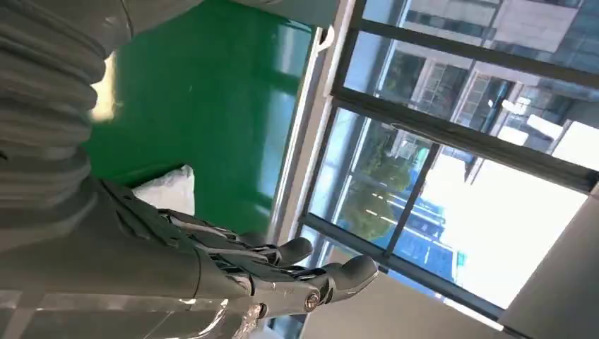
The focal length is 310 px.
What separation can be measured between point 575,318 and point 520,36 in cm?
218.2

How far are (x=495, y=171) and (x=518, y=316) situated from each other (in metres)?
1.22

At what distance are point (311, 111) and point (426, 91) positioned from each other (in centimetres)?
104.5

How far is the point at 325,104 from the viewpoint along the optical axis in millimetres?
2963

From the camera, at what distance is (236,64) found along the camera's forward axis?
0.67 m

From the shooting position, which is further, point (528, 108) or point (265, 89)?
point (528, 108)

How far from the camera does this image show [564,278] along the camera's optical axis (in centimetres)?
230.1

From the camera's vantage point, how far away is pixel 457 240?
2855mm

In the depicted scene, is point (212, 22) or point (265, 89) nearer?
point (212, 22)

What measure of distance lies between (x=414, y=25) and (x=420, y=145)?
1.04 m

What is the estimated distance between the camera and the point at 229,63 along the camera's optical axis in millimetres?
648

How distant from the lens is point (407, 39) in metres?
2.60

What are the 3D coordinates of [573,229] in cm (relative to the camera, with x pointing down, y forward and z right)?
(42.6, 221.2, 198.8)

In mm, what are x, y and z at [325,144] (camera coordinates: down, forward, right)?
(-288, 3235, 263)

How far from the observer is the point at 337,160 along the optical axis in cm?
322.5

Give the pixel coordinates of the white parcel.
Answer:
[169,189]

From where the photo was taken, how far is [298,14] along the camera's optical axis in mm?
653
